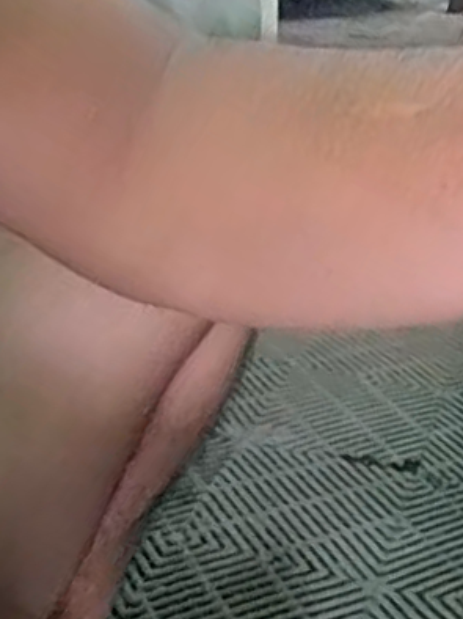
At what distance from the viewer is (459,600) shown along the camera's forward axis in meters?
0.80

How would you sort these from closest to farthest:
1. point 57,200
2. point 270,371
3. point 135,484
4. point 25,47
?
point 25,47 → point 57,200 → point 135,484 → point 270,371

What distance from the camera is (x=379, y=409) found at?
1120 mm

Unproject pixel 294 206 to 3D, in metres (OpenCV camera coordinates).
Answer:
(0.018, -0.029, 0.265)

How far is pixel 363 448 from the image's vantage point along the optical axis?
1.04 meters

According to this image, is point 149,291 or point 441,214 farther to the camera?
point 149,291

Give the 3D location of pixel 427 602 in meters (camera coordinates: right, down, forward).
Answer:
(0.179, 0.266, 0.798)

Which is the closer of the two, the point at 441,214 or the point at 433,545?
the point at 441,214

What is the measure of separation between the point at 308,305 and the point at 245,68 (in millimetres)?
72

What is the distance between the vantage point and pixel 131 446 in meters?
0.50

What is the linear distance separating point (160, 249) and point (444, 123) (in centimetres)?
10.8

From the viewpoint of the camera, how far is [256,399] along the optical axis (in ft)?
3.75

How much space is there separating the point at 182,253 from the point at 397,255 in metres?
0.08

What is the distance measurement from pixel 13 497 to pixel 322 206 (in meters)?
0.29

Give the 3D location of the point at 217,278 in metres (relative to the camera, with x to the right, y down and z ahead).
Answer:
(-0.004, -0.009, 0.295)

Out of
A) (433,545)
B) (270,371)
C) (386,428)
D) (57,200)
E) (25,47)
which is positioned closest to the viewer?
(25,47)

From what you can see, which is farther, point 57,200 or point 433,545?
point 433,545

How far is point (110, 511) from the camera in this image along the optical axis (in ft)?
1.73

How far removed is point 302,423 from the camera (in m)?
1.09

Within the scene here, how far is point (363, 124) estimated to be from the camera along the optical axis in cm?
24.8

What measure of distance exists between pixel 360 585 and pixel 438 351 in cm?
50.4

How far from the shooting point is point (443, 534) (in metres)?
0.90

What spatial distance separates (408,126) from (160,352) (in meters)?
0.29
